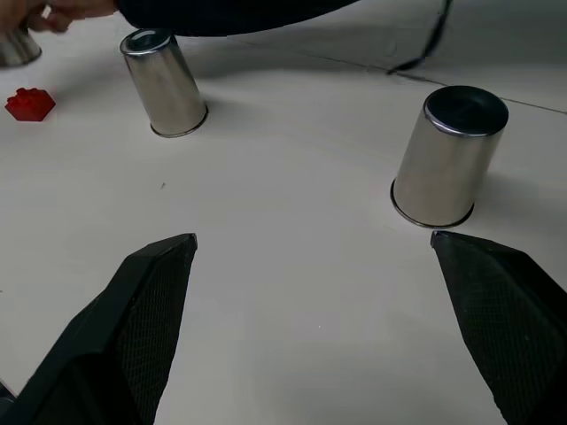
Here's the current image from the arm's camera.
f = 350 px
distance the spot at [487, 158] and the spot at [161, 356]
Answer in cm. 20.6
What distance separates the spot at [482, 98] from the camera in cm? 19.9
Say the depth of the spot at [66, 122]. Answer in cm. 35.3
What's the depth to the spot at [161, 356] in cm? 7.5
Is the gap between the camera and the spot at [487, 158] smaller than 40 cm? yes
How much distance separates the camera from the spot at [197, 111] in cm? 32.3
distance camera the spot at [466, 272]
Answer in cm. 8.6
